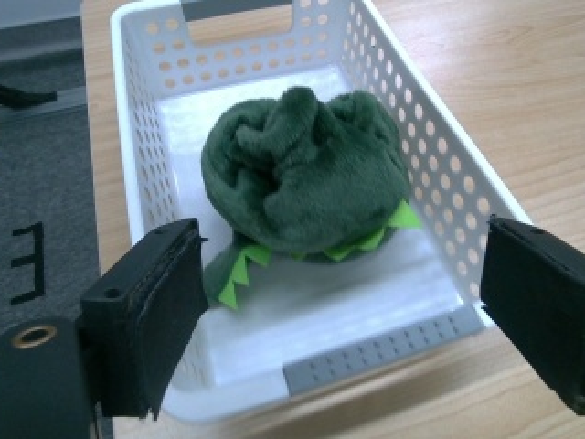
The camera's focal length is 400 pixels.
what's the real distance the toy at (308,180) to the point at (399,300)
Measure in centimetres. 10
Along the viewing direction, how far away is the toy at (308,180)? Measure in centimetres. 18
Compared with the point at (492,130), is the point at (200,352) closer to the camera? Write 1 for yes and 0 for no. 1
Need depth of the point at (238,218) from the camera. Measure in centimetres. 19
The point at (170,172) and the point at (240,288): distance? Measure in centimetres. 10
